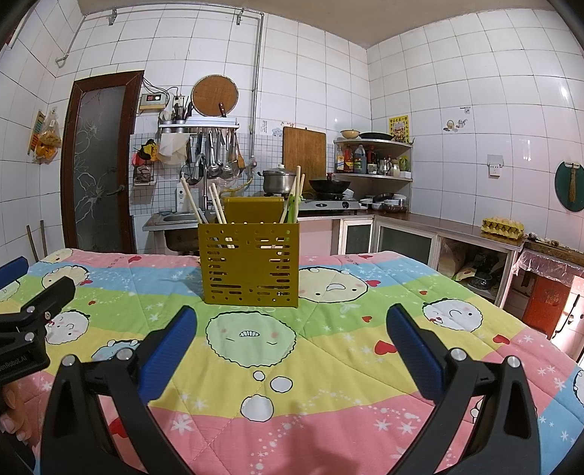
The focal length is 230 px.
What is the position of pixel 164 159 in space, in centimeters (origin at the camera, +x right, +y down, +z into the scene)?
(-83.3, -51.2, 129.2)

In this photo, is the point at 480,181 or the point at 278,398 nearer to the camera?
the point at 278,398

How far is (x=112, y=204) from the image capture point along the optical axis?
1.30 meters

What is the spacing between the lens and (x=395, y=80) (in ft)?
5.94

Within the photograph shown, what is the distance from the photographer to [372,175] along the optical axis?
185.1 centimetres

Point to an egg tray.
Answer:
(502, 227)

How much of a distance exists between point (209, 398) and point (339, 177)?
2117 mm

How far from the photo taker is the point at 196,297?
1.149 ft

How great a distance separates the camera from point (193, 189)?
153.3 centimetres

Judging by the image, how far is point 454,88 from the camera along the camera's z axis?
1.28 meters

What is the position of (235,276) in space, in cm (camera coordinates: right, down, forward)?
(-8.4, 5.9, 33.7)

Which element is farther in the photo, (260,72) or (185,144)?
(260,72)

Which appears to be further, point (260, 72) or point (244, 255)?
point (260, 72)

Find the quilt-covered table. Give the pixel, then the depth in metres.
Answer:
[327, 385], 0.186 metres

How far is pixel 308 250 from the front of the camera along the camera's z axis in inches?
59.44

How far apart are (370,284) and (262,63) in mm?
1982

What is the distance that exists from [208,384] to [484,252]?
1.74 metres

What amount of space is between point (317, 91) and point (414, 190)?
4.204 ft

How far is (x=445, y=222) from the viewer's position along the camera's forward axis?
1.46m
